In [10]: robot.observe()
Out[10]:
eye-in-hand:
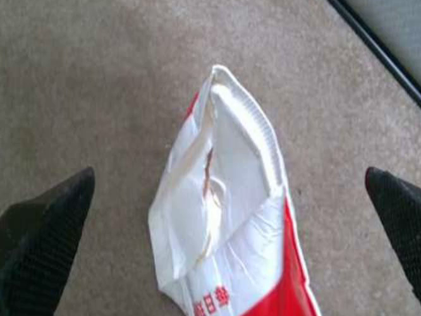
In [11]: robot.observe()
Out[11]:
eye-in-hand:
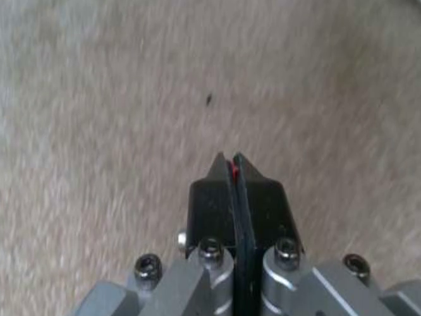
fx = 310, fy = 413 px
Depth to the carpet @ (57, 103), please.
18.7cm.
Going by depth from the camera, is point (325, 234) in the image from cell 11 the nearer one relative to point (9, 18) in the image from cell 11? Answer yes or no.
Yes.
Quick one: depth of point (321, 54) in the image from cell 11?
20.1cm.
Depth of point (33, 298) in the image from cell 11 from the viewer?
15.4cm.
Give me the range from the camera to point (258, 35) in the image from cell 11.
20.4cm.
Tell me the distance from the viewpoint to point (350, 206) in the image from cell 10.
23.1cm.
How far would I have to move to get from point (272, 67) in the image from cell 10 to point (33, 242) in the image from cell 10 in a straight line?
23.7cm.
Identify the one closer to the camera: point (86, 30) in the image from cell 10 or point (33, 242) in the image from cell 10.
Point (33, 242) in the image from cell 10.
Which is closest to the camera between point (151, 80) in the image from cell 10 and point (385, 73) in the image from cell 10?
Point (151, 80) in the image from cell 10.
